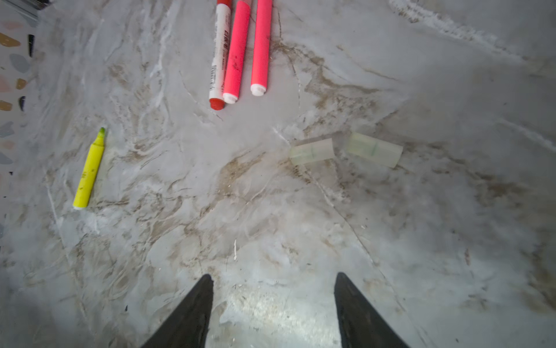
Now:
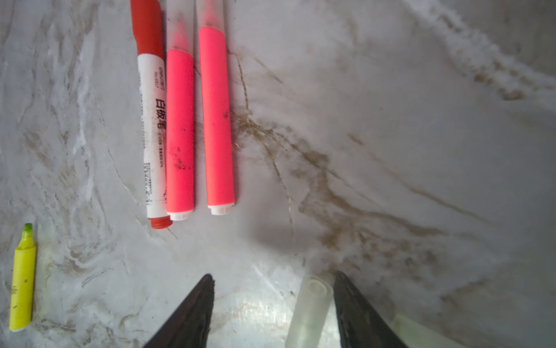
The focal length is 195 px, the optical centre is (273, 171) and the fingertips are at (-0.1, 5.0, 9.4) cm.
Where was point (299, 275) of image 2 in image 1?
[300, 128]
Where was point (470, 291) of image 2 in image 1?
[390, 117]
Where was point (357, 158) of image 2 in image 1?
[339, 57]
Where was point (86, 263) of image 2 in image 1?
[147, 151]
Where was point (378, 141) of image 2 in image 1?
[351, 48]
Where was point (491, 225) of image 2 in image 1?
[401, 83]
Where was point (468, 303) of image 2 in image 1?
[388, 124]
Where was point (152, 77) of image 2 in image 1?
[224, 18]
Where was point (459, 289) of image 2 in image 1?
[385, 117]
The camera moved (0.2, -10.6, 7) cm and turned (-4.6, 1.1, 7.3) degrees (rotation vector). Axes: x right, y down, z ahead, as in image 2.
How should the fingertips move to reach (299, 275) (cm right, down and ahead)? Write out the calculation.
Match in image 1: (300, 128)
Lens distortion: small, but non-square pixels can throw off triangulation
Depth by eye: about 10.5 cm
Right of the camera: about 1.4 cm
Down from the camera: about 5.2 cm
From the fingertips = (right, down, depth) - fingertips = (1.4, 5.2, 10.5) - (-0.1, 5.0, 9.4) = (1.5, 0.2, 1.1) cm
Between the fingers? maybe
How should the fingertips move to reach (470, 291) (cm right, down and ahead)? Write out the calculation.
Match in image 1: (390, 117)
Lens distortion: small
Without the rotation = (390, 117) rotated by (4.6, -1.1, -7.3) degrees = (379, 86)
Shift in y = 86 - 291 = -205 px
Pixels from centre = 86 - 171 = -85 px
Depth = (focal length * move down - pixels from centre * move ahead) / shift = (195 * (-10.6) - (-85) * 7) / (-205) = (-2067 - (-595)) / (-205) = -1472 / (-205) = 7.2 cm
Right of the camera: about 7.3 cm
Down from the camera: about 4.1 cm
From the fingertips = (right, down, depth) - fingertips = (7.3, 4.1, 7.2) - (-0.1, 5.0, 9.4) = (7.4, -0.9, -2.2) cm
Between the fingers? no
